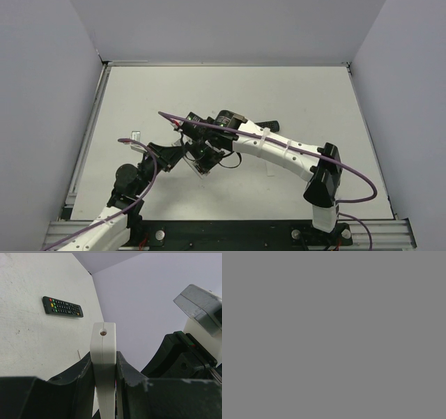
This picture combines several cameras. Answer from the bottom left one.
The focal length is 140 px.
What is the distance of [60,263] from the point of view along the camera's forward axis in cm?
51.4

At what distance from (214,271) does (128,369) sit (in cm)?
93.1

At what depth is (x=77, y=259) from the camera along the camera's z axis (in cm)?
75.7

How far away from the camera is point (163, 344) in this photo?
17.0 centimetres

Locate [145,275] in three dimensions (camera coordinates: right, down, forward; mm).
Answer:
(216, -384, 833)

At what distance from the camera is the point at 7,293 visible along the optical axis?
10.24 inches

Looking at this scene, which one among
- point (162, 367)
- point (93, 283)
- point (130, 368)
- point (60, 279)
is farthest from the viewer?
point (93, 283)

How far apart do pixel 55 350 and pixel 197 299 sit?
12.72 inches

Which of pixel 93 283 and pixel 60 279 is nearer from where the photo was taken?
pixel 60 279

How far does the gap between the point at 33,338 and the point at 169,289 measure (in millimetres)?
769

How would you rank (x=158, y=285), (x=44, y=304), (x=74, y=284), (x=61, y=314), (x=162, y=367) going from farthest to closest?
(x=158, y=285) > (x=74, y=284) > (x=61, y=314) > (x=44, y=304) > (x=162, y=367)

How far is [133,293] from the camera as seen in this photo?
84.9 cm

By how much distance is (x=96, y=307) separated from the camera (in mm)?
794

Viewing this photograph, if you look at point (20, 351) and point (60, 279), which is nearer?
point (20, 351)

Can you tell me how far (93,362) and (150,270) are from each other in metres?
0.882

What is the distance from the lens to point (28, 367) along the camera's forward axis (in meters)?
0.259

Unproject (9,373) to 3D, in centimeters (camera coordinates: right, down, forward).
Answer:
(-16.6, 5.9, 22.1)

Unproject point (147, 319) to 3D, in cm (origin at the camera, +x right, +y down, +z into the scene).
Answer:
(22.5, -10.9, 82.1)

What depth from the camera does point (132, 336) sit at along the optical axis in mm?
843

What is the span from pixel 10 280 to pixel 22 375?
194 millimetres

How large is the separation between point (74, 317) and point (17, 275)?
0.740 feet

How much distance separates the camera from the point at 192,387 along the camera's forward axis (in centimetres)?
3.3

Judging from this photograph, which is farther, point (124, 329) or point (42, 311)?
point (124, 329)
